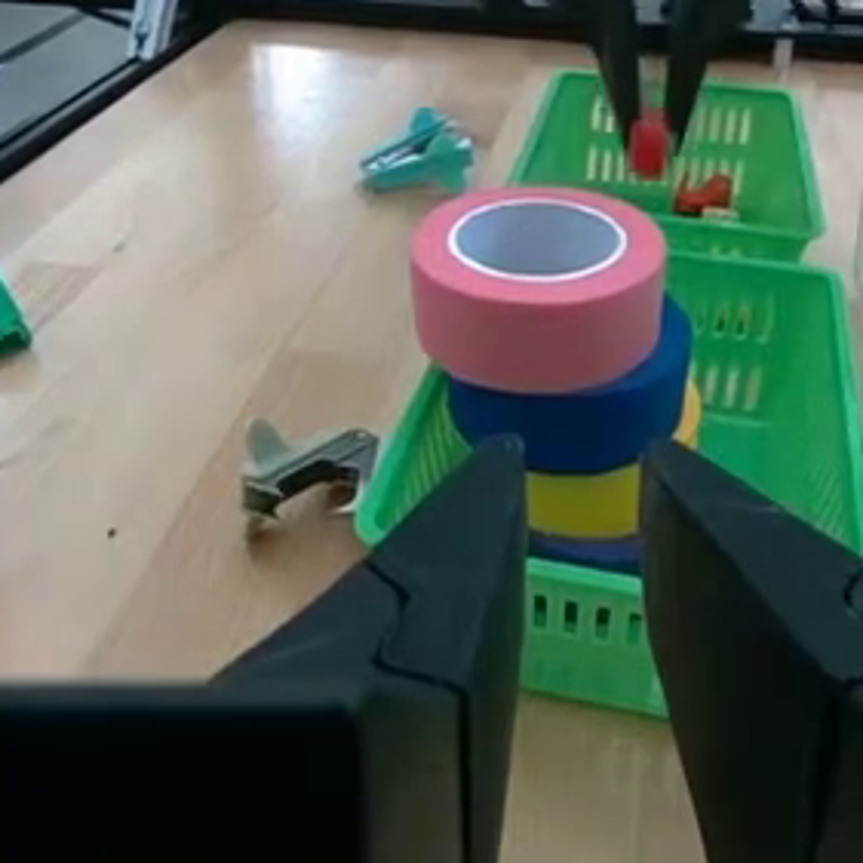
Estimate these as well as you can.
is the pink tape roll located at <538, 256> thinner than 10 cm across Yes.
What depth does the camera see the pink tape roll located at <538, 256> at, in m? 0.242 m.
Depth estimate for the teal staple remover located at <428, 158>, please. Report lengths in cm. 49.2 cm.
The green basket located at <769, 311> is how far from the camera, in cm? 32.7 cm.
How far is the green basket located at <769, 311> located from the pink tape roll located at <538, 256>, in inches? 4.6 in.
